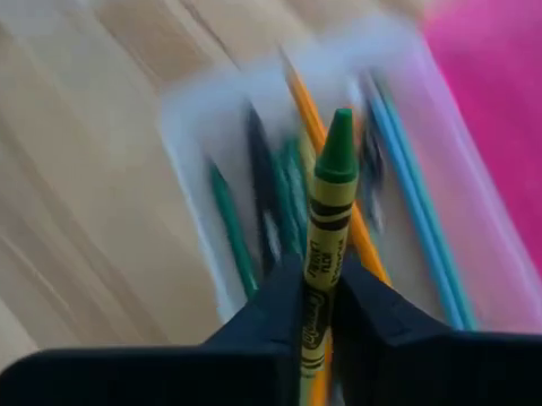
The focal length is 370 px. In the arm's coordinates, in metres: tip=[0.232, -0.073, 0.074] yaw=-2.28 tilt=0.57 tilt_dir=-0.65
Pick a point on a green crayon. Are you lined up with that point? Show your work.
Green crayon: at (327, 226)
Going straight down, the gripper lands at: (313, 268)
Offset right in the picture ≈ 0.001 m
Offset up in the picture ≈ 0.007 m
Picture right, in the arm's axes = (cos(yaw), sin(yaw)) = (cos(-2.28), sin(-2.28)) = (-0.651, -0.759)
Picture up, in the arm's axes = (-sin(yaw), cos(yaw)) = (0.759, -0.651)
Move = offset right × picture right + offset up × picture up = 0.001 × (-0.651, -0.759) + 0.007 × (0.759, -0.651) = (0.005, -0.005) m
Goal = tip + move = (0.232, -0.073) + (0.005, -0.005) = (0.237, -0.078) m
Length of the move = √(0.005² + (-0.005)²) = 0.007 m
Lined up (within 0.02 m)? 0.007 < 0.02, so yes
